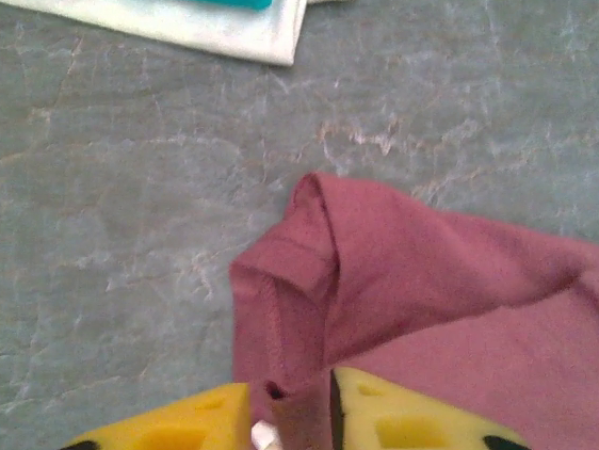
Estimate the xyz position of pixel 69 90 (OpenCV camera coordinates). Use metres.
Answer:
(-0.119, -0.070, 0.214)

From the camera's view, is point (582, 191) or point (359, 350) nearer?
point (359, 350)

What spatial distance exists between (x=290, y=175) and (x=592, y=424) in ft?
0.534

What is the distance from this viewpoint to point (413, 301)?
18.3 centimetres

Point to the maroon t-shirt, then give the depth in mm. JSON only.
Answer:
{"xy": [428, 300], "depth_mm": 183}

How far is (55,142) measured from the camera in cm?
20.9

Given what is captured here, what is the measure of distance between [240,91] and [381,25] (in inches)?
3.22

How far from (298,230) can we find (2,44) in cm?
19.0

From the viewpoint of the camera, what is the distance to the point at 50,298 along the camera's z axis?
0.637ft

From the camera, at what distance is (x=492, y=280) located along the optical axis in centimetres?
18.4

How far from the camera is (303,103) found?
214 millimetres

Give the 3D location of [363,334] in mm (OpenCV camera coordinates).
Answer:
(28, 47, 181)

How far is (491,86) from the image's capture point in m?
0.217

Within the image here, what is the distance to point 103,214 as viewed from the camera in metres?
0.202

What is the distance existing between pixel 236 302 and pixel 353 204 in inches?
2.74

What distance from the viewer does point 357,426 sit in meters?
0.068

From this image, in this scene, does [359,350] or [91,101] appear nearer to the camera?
[359,350]
